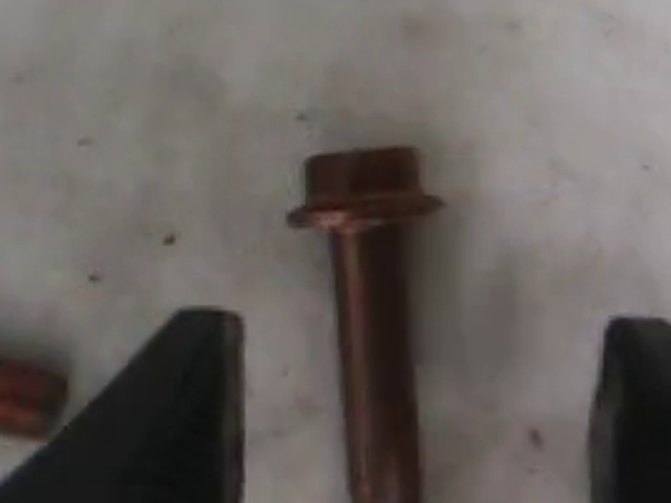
1. Estimate depth: the point at 224,339. (Unit: centimetres)
11.1 centimeters
2. Seen from the camera, which is farther off, the point at 83,419 or the point at 474,118?
The point at 474,118
3. How far off is the point at 83,419 from the point at 224,339? (Unit: centimetres)
1.8 centimeters
4. Report the depth value at the point at 466,106. (Unit: centimetres)
16.6 centimeters
5. Please tell me the depth of the point at 429,474 as seen from the camera. (Unit: centimetres)
16.7 centimeters
6. Estimate the distance from the camera to the point at 376,23. (Unit: centimetres)
16.7 centimeters
